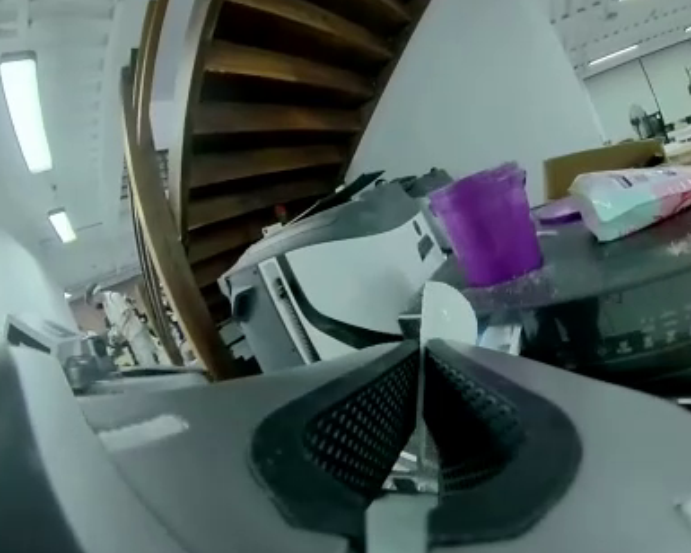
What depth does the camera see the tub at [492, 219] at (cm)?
33.5 centimetres or so.
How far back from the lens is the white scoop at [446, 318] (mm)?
121 millimetres.
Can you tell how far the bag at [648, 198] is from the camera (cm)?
The bag at [648, 198] sits about 20.5 centimetres away.
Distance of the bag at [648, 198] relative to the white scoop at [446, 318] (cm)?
~37.6 centimetres
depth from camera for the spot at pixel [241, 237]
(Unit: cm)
190.2 centimetres from the camera.
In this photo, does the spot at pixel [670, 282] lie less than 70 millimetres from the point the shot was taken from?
No
